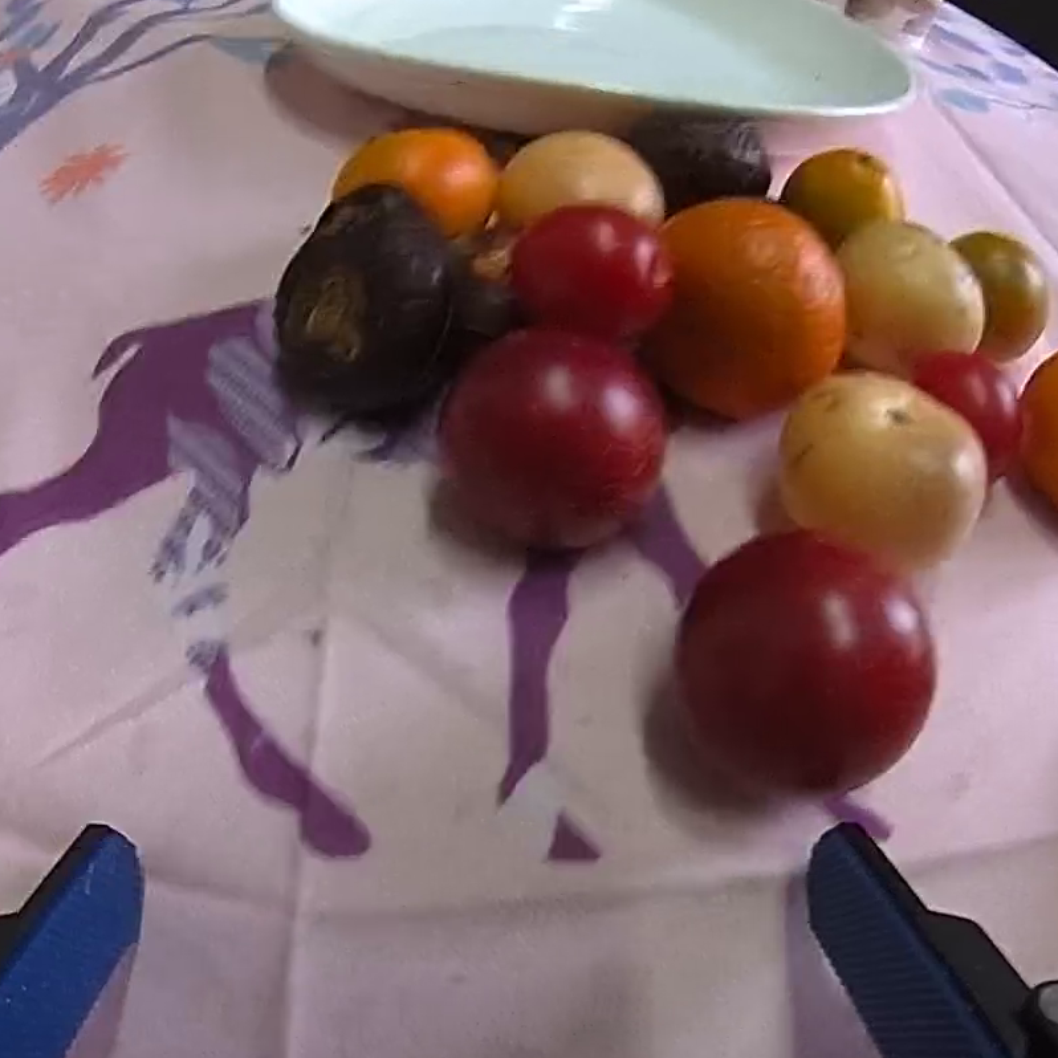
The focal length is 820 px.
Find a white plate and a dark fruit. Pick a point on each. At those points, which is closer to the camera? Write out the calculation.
White plate: at (495, 29), depth ≈ 29.4 cm
Dark fruit: at (553, 430), depth ≈ 12.6 cm
Depths: 12.6 < 29.4
Closer to the camera: dark fruit
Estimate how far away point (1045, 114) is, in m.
0.32
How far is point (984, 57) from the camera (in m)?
0.36
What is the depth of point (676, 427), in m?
0.17
